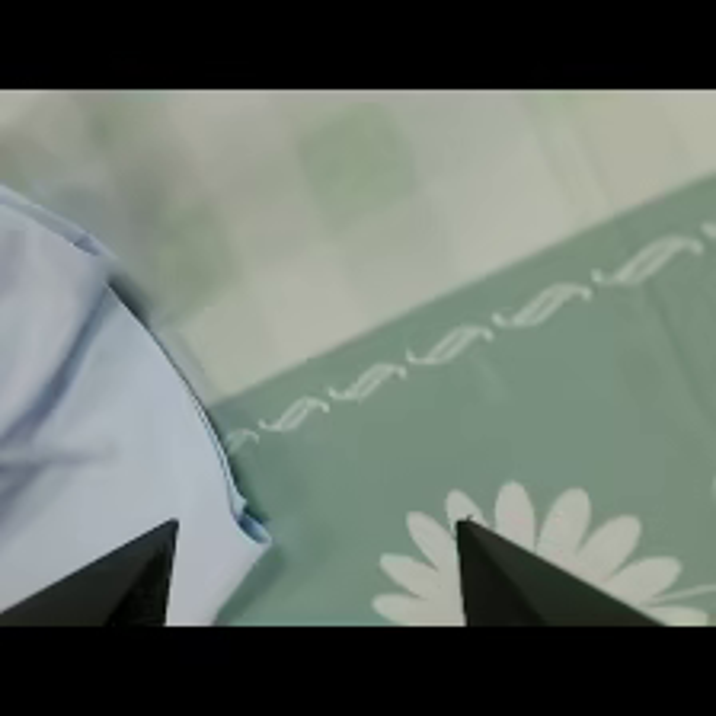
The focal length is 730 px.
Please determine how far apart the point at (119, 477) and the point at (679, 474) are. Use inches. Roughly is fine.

Around 10 in

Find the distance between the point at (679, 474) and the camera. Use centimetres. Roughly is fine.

Around 26 cm

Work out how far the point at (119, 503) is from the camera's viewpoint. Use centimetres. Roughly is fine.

Around 36 cm

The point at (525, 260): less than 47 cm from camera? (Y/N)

Y

